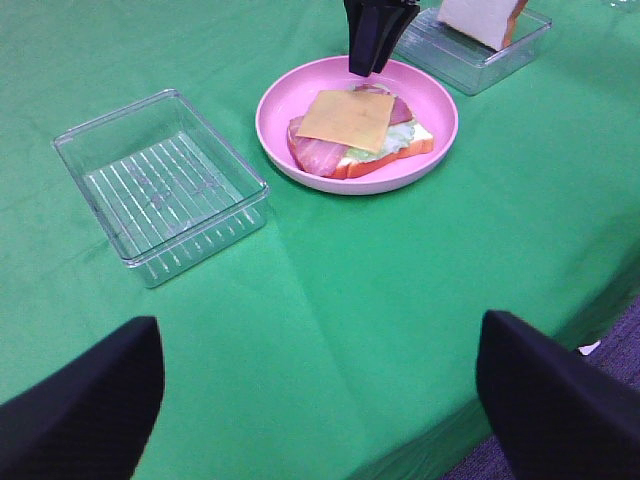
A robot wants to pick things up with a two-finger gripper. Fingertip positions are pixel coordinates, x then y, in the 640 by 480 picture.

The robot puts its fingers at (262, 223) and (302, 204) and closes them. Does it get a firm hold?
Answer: No

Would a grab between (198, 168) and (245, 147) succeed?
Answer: Yes

